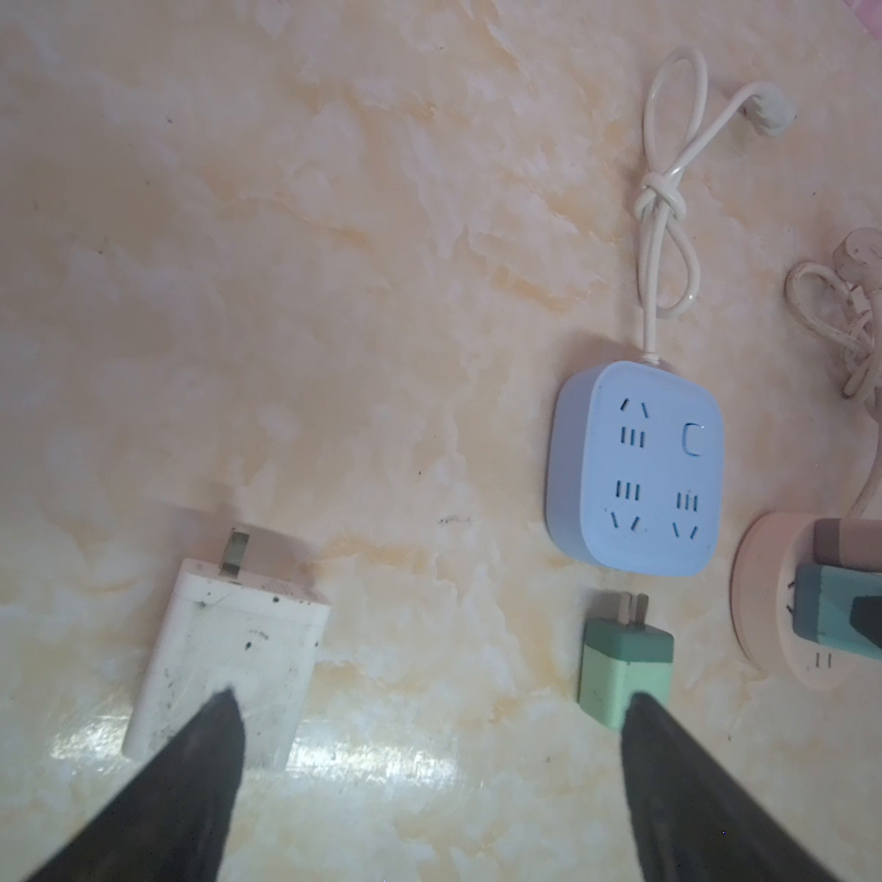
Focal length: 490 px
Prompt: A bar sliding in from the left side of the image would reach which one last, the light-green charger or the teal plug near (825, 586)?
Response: The teal plug.

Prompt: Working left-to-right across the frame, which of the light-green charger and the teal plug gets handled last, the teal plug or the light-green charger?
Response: The teal plug.

